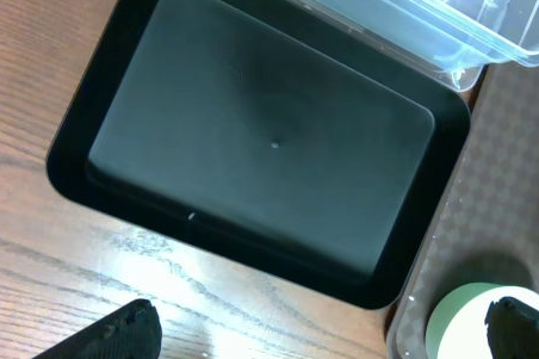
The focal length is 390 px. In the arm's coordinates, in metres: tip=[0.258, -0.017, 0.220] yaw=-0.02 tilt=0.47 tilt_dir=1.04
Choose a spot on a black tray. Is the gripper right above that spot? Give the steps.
Black tray: pixel (255, 138)
Where the gripper would land: (251, 208)
Gap right in the picture ≈ 0.003 m
Gap up in the picture ≈ 0.057 m
Picture right, in the arm's axes = (cos(yaw), sin(yaw)) = (cos(-0.02), sin(-0.02)) = (1.000, -0.020)
Picture up, in the arm's axes = (-sin(yaw), cos(yaw)) = (0.020, 1.000)
Move = gap right × picture right + gap up × picture up = 0.003 × (1.000, -0.020) + 0.057 × (0.020, 1.000) = (0.004, 0.057) m
New position = tip + move = (0.258, -0.017) + (0.004, 0.057) = (0.262, 0.040) m
Distance to move = √(0.004² + 0.057²) = 0.057 m
Lined up (within 0.02 m)? 0.057 ≥ 0.02, so no
